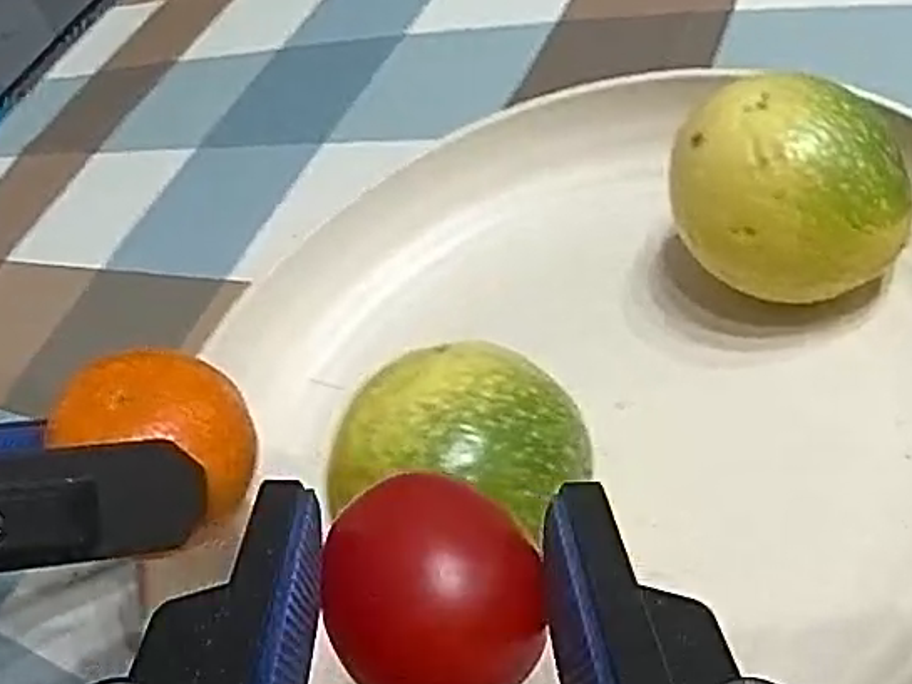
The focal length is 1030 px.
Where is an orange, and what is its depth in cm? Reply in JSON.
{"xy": [179, 402], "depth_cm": 18.3}
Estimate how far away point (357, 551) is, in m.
0.120
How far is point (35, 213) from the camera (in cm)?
41.2
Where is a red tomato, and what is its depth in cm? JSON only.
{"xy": [430, 574], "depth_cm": 11.6}
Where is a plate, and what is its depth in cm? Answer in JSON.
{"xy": [867, 477], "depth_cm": 18.1}
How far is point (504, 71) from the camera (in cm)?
34.2
